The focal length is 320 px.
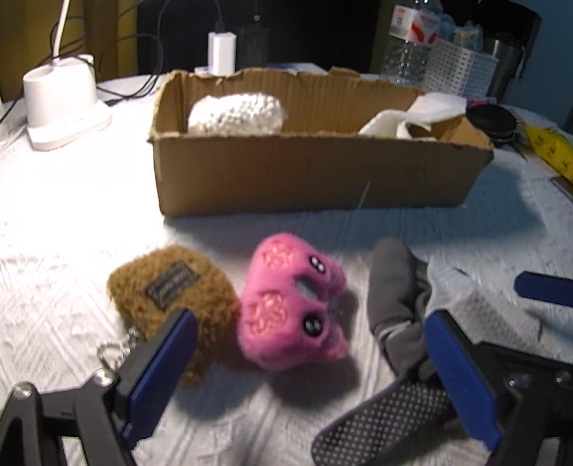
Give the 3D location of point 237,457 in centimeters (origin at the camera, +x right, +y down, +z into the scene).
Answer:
(-2.3, 9.8, 11.4)

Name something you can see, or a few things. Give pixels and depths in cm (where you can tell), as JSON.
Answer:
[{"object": "cardboard box", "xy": [316, 175], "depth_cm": 20.7}, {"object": "grey sock", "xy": [397, 309], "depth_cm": 15.1}, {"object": "white basket", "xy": [460, 66], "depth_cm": 42.3}, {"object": "pink plush toy", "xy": [293, 306], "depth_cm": 14.1}, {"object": "charger", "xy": [222, 53], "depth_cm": 34.3}, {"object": "water bottle", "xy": [413, 29]}]

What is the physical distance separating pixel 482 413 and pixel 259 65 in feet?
1.40

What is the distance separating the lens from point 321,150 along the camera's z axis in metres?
0.19

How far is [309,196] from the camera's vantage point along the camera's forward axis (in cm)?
22.2

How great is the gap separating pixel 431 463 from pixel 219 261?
166 millimetres

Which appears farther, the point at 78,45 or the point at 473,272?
the point at 78,45

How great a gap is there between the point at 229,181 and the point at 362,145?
0.09m

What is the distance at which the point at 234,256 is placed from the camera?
0.20 meters

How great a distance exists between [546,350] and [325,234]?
0.606 ft

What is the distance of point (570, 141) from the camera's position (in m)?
0.38

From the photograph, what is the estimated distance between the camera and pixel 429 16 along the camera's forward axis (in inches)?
13.35

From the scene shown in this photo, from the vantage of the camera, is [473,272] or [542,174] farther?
[542,174]

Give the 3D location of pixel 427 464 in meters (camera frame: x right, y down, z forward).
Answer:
(0.066, 0.112, 0.114)

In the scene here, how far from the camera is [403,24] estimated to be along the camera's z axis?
358mm

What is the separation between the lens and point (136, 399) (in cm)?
6.9

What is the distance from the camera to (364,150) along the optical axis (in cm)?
19.3
